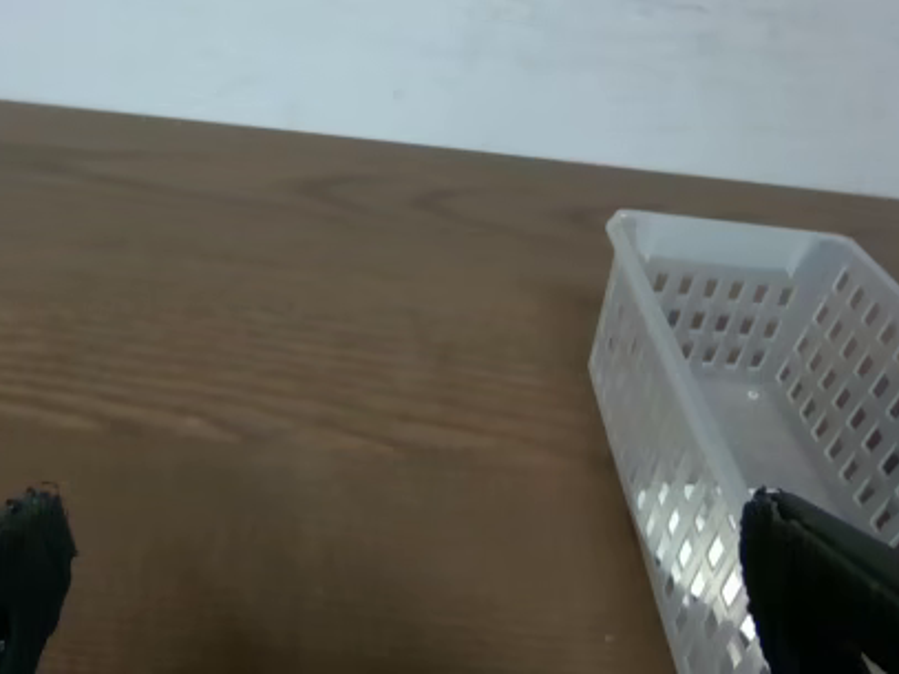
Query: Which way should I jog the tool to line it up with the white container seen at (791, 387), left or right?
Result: To grasp the white container seen at (791, 387), the jaws have to slide right.
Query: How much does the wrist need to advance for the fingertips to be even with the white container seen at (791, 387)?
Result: Counting only the direction the gripper points, the white container seen at (791, 387) is ahead of the jaw tips by 0.238 m.
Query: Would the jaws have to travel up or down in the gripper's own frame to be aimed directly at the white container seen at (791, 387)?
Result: For pointing at the white container seen at (791, 387), the required vertical shift in gripper coordinates is down.
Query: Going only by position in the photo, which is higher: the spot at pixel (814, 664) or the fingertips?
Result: In the photo, the fingertips appear higher than the spot at pixel (814, 664).
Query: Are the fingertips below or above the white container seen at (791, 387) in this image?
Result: In the image, the fingertips are below the white container seen at (791, 387).
